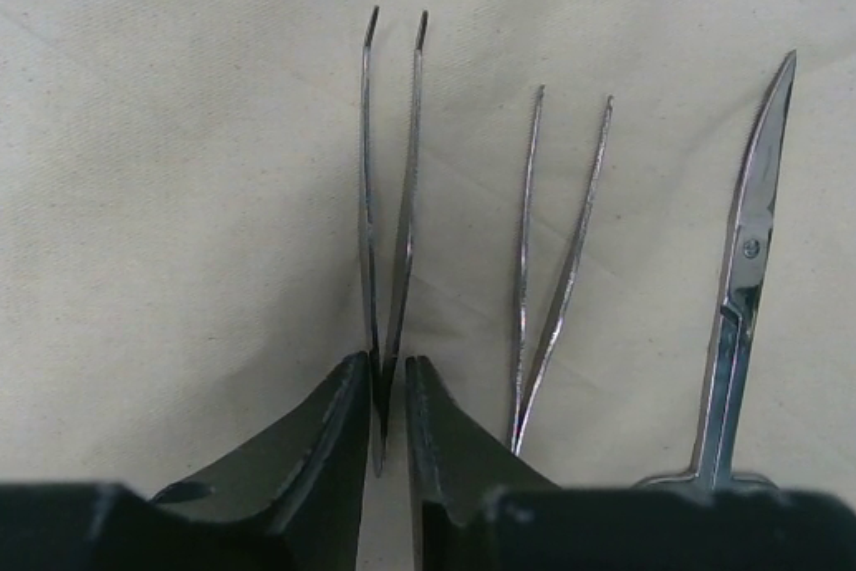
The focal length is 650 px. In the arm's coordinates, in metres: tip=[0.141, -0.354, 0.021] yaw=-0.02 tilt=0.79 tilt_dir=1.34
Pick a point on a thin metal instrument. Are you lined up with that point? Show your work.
Thin metal instrument: at (709, 474)
Going straight down, the gripper lands at: (388, 366)
Gap right in the image ≈ 0.087 m
Gap up in the image ≈ -0.033 m
Image right, in the arm's axes = (cos(yaw), sin(yaw)) = (cos(-0.02), sin(-0.02)) = (1.000, -0.020)
Image up, in the arm's axes = (-sin(yaw), cos(yaw)) = (0.020, 1.000)
Move = gap right × image right + gap up × image up = 0.087 × (1.000, -0.020) + (-0.033) × (0.020, 1.000) = (0.086, -0.035) m
Target = tip + move = (0.141, -0.354) + (0.086, -0.035) = (0.227, -0.389) m
Distance to move = √(0.086² + (-0.035)²) = 0.093 m
Lined up (within 0.02 m)? 0.093 ≥ 0.02, so no
